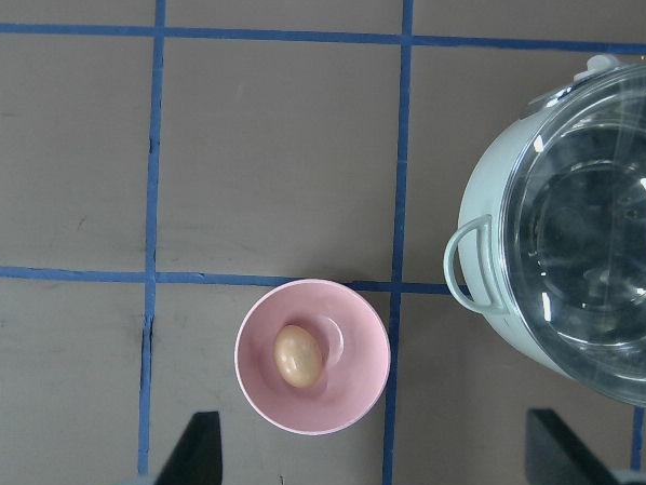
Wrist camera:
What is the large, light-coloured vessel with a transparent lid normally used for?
Cooking food
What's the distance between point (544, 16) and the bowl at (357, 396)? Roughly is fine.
roughly 40 cm
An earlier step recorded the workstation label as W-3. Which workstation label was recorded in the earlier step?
The recorded workstation label was W-3.
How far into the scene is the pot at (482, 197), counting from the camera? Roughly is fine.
roughly 38 cm
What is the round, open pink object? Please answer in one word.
Bowl
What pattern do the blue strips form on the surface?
The blue strips form a grid of rectangles on the surface.
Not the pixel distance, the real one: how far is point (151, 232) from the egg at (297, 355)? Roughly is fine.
roughly 19 cm
